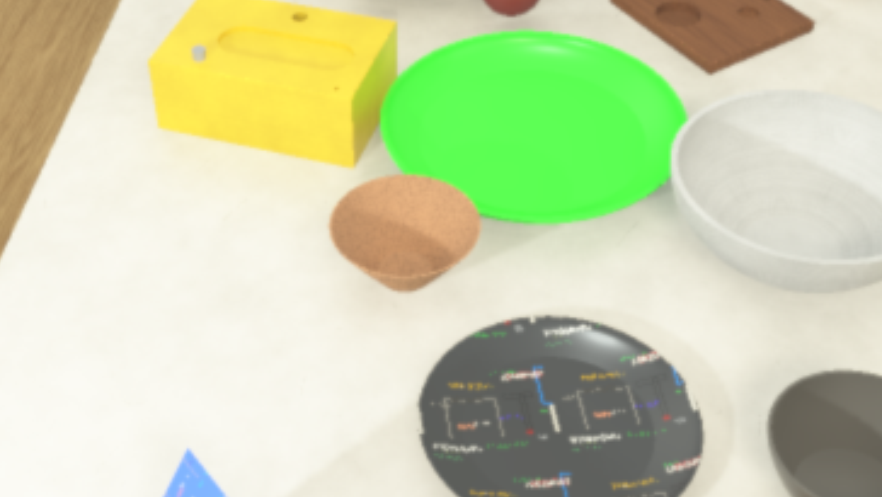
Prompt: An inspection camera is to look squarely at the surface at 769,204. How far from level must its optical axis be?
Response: roughly 55 deg

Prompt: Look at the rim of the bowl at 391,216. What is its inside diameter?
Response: roughly 110 mm

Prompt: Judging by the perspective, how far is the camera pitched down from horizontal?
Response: roughly 44 deg

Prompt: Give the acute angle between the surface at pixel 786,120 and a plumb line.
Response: roughly 21 deg

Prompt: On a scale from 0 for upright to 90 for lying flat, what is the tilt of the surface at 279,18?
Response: roughly 89 deg

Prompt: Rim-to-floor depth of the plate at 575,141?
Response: roughly 20 mm

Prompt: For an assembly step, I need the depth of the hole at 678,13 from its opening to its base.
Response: roughly 10 mm

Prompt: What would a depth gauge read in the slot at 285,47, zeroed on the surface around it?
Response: roughly 6 mm

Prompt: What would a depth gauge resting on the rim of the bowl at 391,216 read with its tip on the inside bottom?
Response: roughly 48 mm

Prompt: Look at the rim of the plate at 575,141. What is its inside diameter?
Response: roughly 246 mm

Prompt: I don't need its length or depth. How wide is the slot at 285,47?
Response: roughly 42 mm

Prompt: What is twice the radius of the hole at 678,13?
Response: roughly 42 mm

